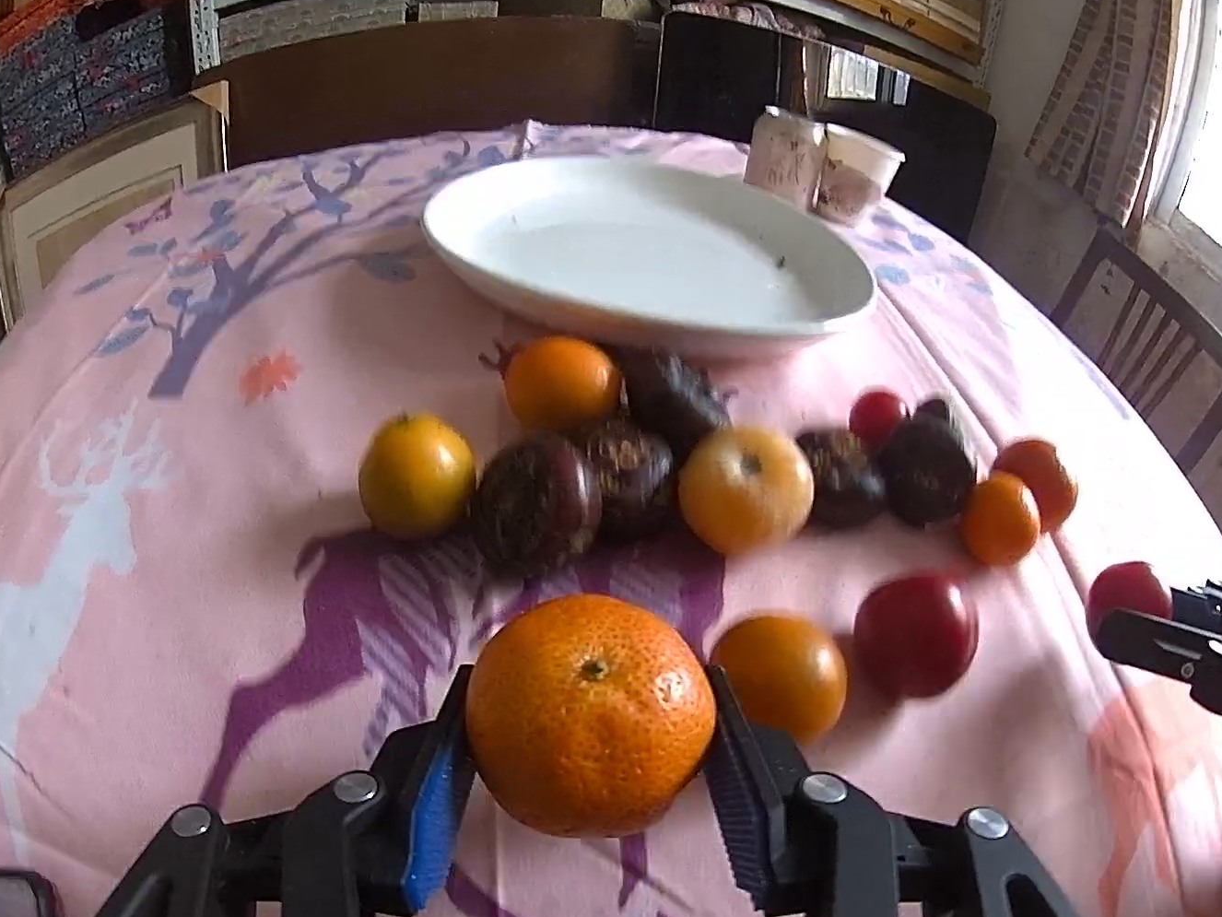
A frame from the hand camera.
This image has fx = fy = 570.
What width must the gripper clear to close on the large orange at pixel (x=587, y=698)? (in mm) Around 43 mm across.
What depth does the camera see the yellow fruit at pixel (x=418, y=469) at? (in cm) Its depth is about 16 cm.
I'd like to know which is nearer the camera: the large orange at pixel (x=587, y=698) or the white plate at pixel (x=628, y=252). The large orange, by the look of it.
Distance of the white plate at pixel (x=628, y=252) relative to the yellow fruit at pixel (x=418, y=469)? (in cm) It comes to 23 cm.
